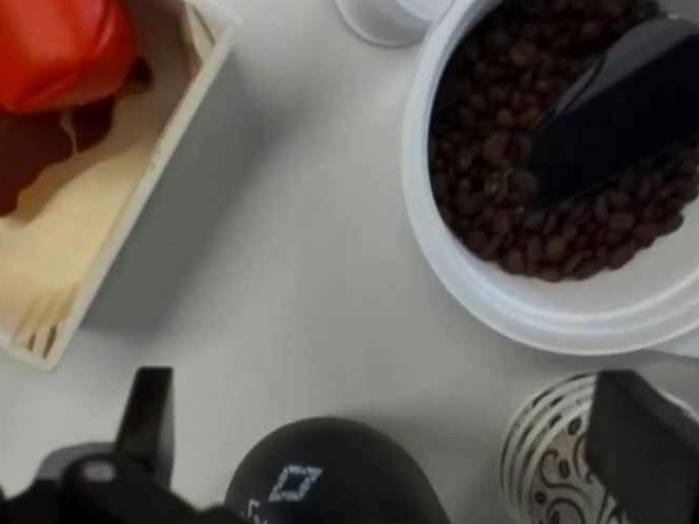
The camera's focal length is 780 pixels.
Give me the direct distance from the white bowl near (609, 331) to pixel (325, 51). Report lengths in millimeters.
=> 152 mm.
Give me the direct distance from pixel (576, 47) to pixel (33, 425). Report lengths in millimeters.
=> 268 mm.
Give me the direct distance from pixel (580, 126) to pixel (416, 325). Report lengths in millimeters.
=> 103 mm.
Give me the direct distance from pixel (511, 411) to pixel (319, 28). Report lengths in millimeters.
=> 191 mm.
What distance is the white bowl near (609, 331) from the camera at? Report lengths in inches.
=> 12.1 in.
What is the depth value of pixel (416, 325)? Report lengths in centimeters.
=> 34.8 cm.
